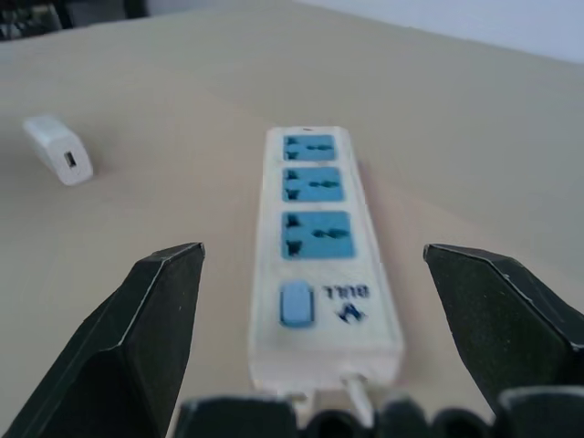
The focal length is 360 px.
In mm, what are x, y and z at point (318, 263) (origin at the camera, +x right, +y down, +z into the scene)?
(14, 20, 164)

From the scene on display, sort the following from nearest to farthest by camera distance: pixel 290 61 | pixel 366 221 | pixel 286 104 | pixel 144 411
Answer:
pixel 144 411 → pixel 366 221 → pixel 286 104 → pixel 290 61

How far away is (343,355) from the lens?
5.29 inches

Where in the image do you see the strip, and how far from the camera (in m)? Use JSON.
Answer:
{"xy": [319, 246], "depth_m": 0.172}

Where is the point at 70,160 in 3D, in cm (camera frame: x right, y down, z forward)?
(-15.4, -4.1, 25.3)

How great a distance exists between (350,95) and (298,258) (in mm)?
277

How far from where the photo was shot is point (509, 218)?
0.24 metres

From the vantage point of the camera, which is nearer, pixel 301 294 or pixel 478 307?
pixel 478 307

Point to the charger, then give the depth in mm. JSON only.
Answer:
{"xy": [57, 149], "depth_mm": 244}

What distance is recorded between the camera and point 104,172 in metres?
0.27

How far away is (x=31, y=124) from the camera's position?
0.24 m

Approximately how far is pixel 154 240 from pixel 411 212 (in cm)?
16.8

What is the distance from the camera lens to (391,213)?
24.1 centimetres

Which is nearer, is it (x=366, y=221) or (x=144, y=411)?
(x=144, y=411)

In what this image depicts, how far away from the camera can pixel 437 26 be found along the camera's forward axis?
569 mm

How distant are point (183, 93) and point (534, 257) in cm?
34.6

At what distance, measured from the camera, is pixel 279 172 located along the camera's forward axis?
8.62 inches

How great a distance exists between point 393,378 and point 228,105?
0.30 metres

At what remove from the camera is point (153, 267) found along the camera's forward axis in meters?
0.07
